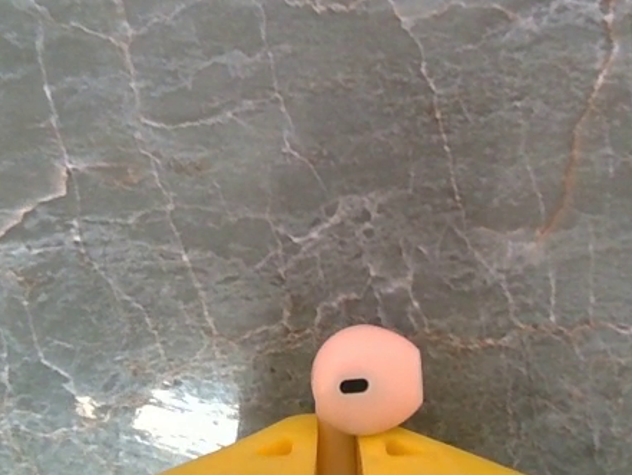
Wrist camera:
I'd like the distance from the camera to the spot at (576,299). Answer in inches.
3.3 inches.
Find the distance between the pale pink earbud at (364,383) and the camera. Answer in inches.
3.1 inches.
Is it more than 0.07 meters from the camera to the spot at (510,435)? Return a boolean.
True
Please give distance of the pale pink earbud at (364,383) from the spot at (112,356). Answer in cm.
4.6 centimeters.
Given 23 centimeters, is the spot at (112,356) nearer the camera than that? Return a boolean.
True
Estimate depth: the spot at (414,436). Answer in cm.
8.1 centimeters.
